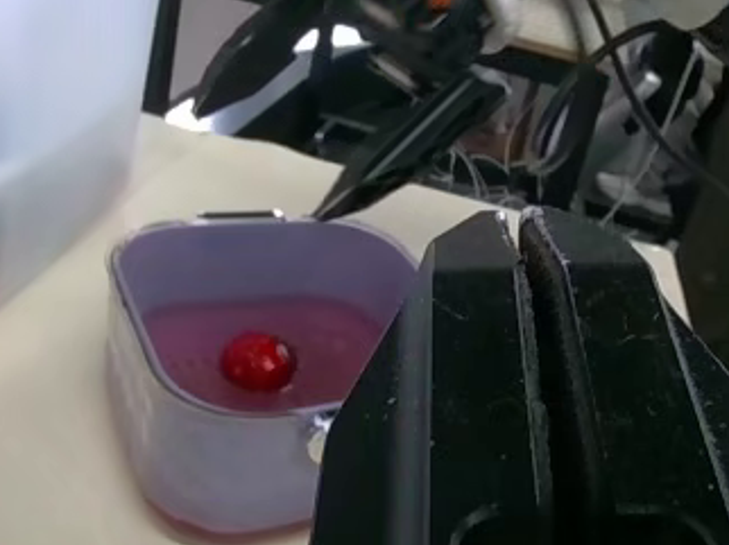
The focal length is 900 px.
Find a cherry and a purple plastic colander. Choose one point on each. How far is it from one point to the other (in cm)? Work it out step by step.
Cherry: at (259, 362), depth ≈ 39.4 cm
Purple plastic colander: at (223, 455), depth ≈ 31.7 cm
Difference across the image ≈ 1.7 cm
Depth difference = 39.4 - 31.7 = 7.7 cm
Straight-line distance = √(difference across the image² + depth difference²) = √(1.7² + 7.7²) = 7.9 cm
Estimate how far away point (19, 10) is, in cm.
39.4
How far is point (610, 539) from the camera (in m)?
0.058
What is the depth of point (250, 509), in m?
0.332
